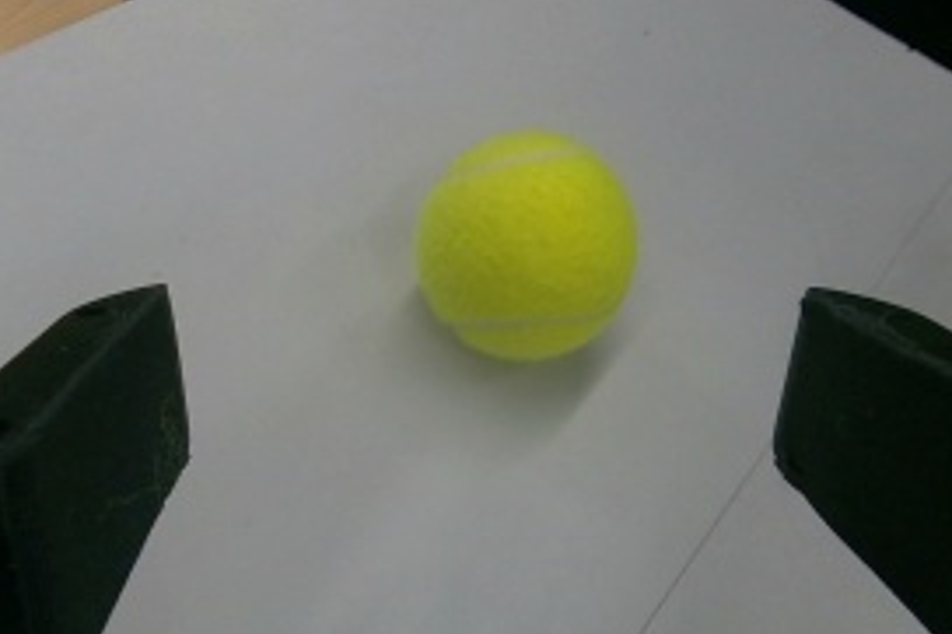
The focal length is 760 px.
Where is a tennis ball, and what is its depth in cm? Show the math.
Pixel: (530, 239)
Endpoints: (526, 134), (526, 359)
Size in the image = 359 - 134 = 225 px
Actual size: about 6.3 cm
Depth = focal length * actual size / size in the image = 760 * 6.3 / 225 = 21.3 cm
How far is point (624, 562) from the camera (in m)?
0.222
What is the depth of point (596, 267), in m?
0.208
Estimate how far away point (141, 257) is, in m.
0.246
